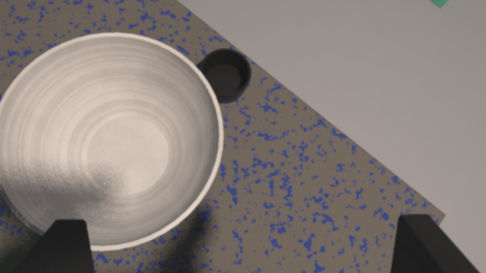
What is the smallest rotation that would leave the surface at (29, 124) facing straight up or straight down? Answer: 61°.
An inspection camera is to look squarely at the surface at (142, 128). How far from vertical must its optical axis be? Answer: 0°.
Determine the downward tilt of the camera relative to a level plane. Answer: 73°.
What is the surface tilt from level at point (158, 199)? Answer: 51°.
